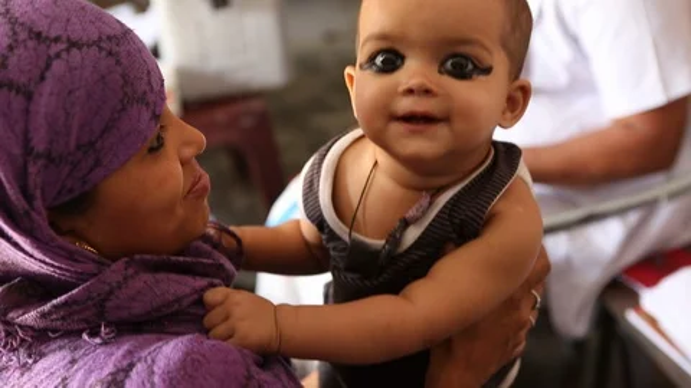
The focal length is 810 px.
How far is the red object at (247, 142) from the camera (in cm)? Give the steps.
Edges: (184, 103), (277, 196)
Physical span ≈ 33.2 cm
Apparent span = √((277 − 184)² + (196 − 103)²) = 132 px
Depth = focal length × physical span / apparent span = 810 × 33.2 / 132 = 203.7 cm
